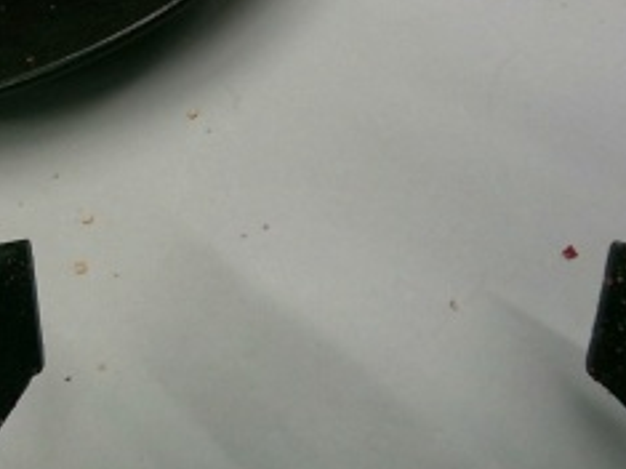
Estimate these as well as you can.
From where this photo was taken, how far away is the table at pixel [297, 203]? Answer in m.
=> 0.136m.
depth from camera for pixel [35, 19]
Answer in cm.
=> 16.0cm.
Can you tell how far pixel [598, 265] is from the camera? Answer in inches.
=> 4.8in.
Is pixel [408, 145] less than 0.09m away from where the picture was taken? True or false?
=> False.
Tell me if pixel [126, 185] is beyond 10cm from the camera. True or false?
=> True.
